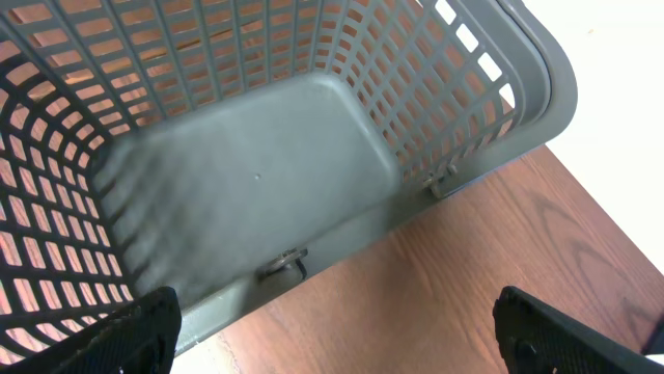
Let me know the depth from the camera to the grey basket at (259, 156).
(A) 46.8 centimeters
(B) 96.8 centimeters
(A)

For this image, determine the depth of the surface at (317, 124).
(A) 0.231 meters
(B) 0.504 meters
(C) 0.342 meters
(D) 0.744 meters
(B)

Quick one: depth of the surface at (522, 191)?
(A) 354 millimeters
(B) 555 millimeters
(B)

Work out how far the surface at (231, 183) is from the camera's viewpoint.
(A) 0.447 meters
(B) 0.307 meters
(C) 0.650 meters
(A)

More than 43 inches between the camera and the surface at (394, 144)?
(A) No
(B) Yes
(A)

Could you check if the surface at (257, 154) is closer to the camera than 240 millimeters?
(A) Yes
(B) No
(B)

